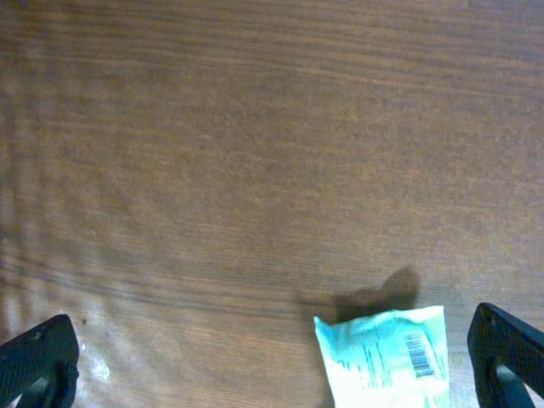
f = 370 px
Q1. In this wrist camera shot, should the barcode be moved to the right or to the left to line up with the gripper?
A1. left

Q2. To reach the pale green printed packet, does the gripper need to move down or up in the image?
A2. down

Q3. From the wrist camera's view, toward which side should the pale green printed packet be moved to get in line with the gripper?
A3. left

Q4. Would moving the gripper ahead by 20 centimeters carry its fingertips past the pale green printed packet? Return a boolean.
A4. true

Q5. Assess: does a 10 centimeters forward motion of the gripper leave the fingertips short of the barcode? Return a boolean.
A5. false

